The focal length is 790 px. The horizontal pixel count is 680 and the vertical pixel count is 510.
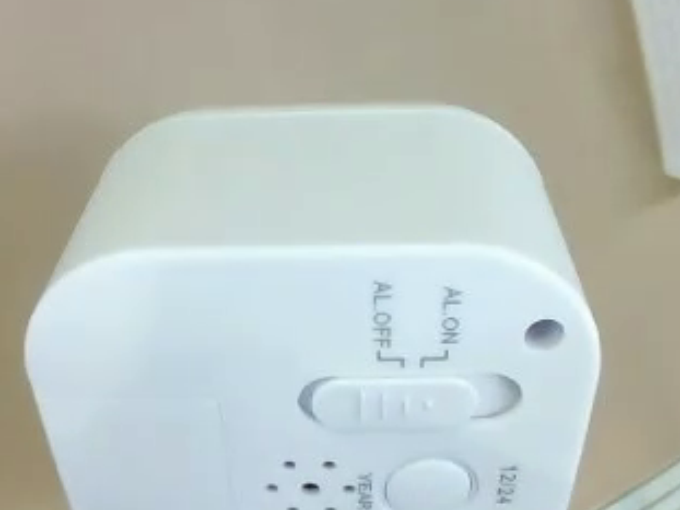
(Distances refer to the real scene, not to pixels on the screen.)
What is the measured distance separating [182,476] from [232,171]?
0.038 metres

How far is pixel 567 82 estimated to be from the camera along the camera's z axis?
391mm

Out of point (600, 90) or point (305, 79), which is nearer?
point (305, 79)

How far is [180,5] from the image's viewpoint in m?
0.309

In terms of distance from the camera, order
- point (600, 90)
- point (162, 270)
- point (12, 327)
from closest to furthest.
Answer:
point (162, 270)
point (12, 327)
point (600, 90)

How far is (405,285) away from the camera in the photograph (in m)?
0.083

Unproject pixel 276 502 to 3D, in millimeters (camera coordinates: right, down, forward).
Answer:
(-8, 31, 96)

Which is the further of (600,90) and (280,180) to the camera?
(600,90)

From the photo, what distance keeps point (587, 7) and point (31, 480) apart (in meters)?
0.356

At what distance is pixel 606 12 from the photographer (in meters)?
0.394

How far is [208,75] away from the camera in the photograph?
319 mm

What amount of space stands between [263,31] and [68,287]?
0.860 feet

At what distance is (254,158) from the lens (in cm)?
10.0

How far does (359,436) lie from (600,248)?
356 millimetres

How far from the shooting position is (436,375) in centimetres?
8.8

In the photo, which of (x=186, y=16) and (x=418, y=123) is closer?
(x=418, y=123)

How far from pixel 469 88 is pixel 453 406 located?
11.75 inches

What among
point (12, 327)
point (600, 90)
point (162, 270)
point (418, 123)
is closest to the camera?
point (162, 270)

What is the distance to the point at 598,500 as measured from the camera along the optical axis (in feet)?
1.488

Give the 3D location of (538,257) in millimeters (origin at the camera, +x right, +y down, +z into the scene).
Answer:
(22, 0, 84)

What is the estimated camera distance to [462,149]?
102 mm

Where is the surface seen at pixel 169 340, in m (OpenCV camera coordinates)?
(-0.019, 0.009, 0.085)
